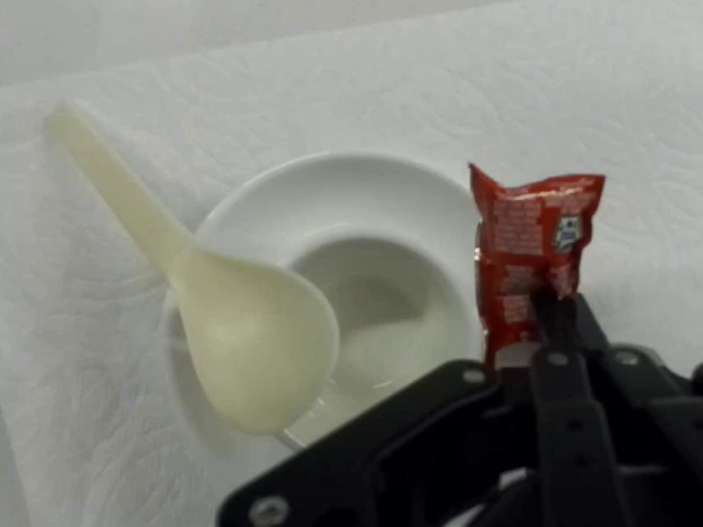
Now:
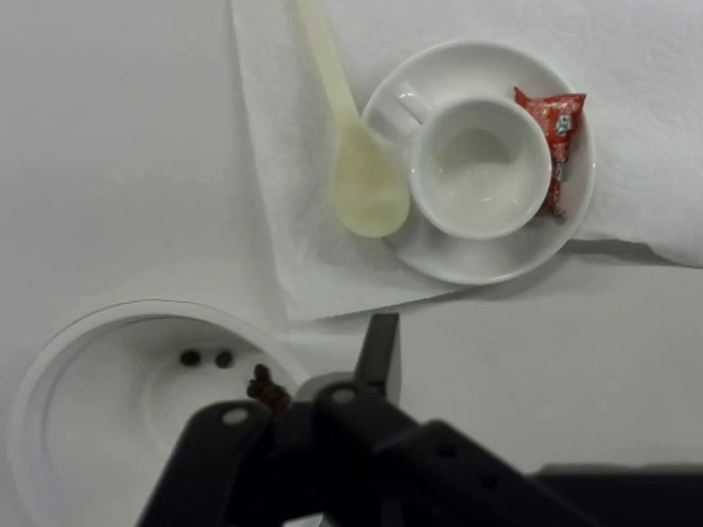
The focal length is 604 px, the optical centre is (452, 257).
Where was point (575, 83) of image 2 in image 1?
hidden
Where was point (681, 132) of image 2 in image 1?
[647, 241]
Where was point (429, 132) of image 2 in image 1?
hidden
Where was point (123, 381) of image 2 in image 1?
out of view
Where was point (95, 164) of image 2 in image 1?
out of view
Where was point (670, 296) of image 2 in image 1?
hidden
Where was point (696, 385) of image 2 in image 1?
out of view
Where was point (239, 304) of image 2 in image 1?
out of view
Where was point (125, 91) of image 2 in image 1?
out of view
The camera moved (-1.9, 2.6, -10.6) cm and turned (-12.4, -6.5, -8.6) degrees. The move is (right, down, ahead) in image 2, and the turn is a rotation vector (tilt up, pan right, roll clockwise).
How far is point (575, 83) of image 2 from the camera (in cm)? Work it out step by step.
In image 1: hidden, so can't triangulate
Depth by eye ≈ 31.2 cm
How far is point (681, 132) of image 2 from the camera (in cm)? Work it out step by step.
In image 1: (647, 241)
Lens distortion: small
Corrected for the turn = (647, 241) rotated by (12.4, 6.5, 8.6) degrees = (742, 141)
Disparity in x = 742 − 681 = 61 px
Pixels from centre = 742 − 452 = 290 px
Depth = (focal length × move right − pixels from centre × move ahead) / disparity = (604 × (-1.9) − 290 × (-10.6)) / 61 = (-1147.6 − (-3074)) / 61 = 1926.4 / 61 = 31.6 cm
